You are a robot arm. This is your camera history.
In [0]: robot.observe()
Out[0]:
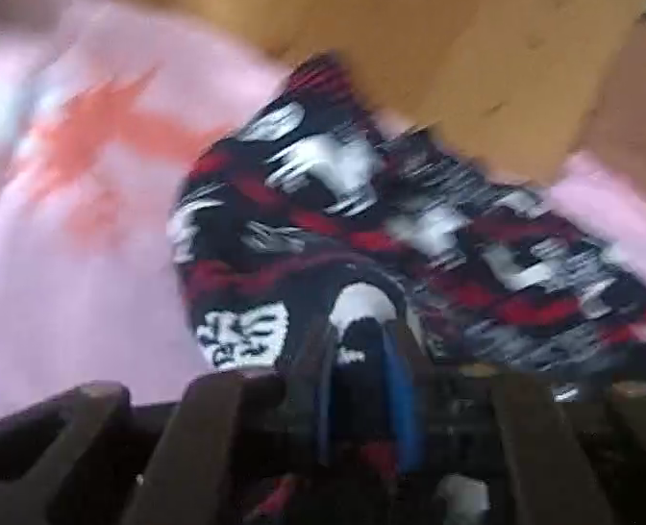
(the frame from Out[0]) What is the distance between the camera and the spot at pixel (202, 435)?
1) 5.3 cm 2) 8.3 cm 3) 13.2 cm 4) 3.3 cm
2) 8.3 cm

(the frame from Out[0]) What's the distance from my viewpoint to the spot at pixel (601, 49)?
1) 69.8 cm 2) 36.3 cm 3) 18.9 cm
1) 69.8 cm

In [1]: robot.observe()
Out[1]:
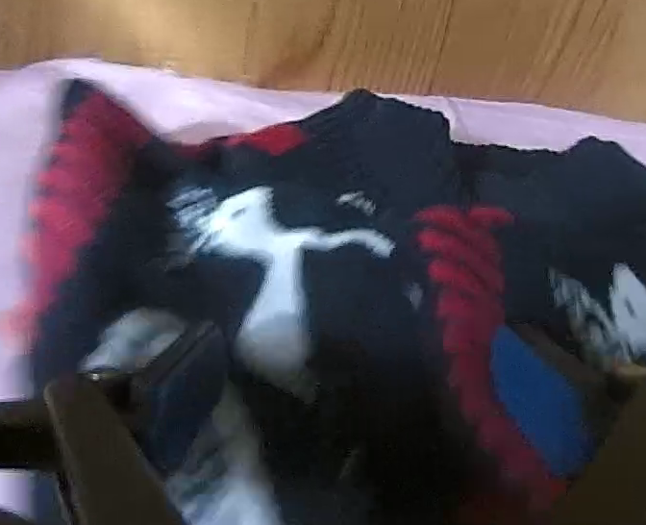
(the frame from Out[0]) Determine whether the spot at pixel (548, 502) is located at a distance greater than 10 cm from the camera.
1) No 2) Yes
1) No

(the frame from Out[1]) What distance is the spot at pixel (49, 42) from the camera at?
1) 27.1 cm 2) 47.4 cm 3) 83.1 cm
1) 27.1 cm

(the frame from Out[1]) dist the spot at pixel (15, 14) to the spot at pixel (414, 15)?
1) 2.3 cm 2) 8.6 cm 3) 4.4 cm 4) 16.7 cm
4) 16.7 cm

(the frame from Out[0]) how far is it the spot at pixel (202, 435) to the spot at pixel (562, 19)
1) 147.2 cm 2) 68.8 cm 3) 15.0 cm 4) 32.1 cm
2) 68.8 cm

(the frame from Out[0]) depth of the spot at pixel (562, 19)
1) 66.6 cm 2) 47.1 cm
1) 66.6 cm

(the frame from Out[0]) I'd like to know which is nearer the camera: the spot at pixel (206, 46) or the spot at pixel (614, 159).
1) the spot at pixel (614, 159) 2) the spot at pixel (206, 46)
2) the spot at pixel (206, 46)

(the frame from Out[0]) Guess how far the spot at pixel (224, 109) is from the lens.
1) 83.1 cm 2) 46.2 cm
2) 46.2 cm

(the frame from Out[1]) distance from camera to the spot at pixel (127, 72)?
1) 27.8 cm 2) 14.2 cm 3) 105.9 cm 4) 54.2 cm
1) 27.8 cm

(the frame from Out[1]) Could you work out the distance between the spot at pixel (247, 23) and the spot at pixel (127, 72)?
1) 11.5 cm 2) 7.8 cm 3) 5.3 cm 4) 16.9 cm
3) 5.3 cm

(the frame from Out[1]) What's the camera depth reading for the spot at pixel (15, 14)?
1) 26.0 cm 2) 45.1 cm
1) 26.0 cm

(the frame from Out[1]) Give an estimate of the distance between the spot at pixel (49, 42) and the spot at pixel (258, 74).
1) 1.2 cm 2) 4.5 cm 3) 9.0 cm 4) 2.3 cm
3) 9.0 cm

